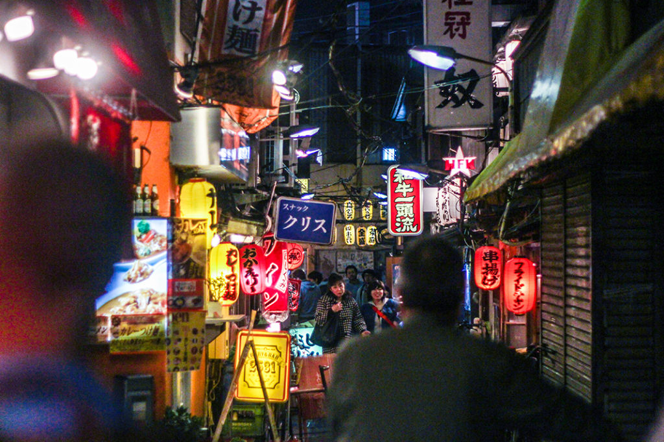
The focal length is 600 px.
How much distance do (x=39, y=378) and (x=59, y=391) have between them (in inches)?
10.3

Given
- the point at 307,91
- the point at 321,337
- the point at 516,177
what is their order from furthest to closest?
the point at 307,91 > the point at 321,337 > the point at 516,177

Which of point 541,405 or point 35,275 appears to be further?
point 35,275

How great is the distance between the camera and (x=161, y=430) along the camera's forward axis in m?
5.99

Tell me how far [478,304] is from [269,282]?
33.3 feet

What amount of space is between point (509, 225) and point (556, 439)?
1063 cm

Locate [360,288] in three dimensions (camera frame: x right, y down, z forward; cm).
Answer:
(105, 251, 2219)

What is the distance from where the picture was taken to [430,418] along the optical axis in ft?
9.46

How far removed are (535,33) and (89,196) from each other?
8.07 m

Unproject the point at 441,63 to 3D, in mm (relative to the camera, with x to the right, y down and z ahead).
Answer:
(1949, -2783, 10562)

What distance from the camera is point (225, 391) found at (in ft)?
46.3

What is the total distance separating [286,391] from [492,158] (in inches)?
454

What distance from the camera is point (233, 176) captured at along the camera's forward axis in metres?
13.2

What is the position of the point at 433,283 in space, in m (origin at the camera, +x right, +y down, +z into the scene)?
(0.54, 0.34, 3.18)

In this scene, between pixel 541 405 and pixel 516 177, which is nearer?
pixel 541 405

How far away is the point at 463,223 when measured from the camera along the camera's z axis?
17422mm

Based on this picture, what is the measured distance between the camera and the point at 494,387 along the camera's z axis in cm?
289

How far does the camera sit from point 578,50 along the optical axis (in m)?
6.52

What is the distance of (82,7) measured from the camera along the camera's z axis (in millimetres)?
5043

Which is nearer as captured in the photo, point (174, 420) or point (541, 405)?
point (541, 405)

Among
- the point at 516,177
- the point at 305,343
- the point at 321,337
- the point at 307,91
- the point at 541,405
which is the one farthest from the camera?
the point at 307,91

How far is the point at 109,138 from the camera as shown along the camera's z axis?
544 cm

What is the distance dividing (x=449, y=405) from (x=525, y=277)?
9.61m
